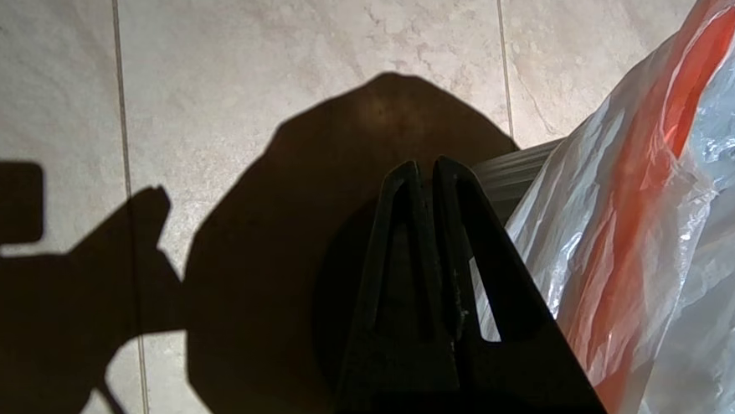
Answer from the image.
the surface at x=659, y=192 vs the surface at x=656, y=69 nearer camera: The surface at x=659, y=192.
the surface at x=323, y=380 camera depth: 38.9 centimetres.
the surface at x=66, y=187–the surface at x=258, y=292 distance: 13.5 centimetres.
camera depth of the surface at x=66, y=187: 33.0 centimetres.
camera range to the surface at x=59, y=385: 32.3 centimetres.
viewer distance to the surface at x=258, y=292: 37.3 centimetres.
